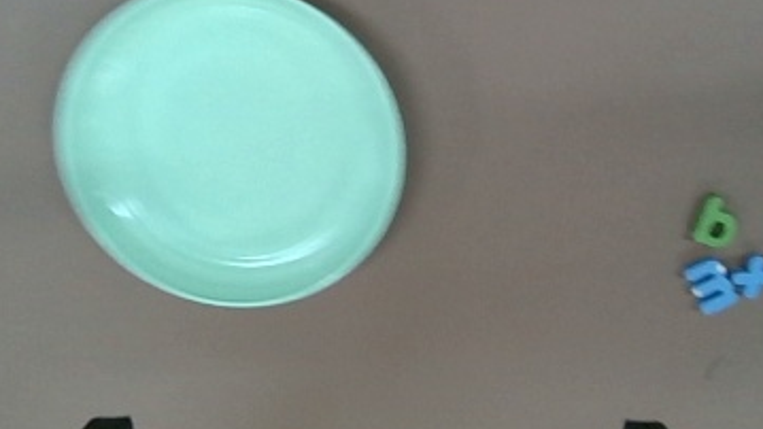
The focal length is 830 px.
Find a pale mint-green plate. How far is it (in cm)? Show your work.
Location: (232, 130)
Edges: (56, 144), (402, 144)
Size in the image = 402 - 56 = 346 px
Actual size ≈ 20.1 cm
Distance from the camera = focal length * actual size / size in the image = 830 * 20.1 / 346 = 48.2 cm
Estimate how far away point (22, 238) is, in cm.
52.5
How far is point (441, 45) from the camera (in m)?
0.490
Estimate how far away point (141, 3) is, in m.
0.451
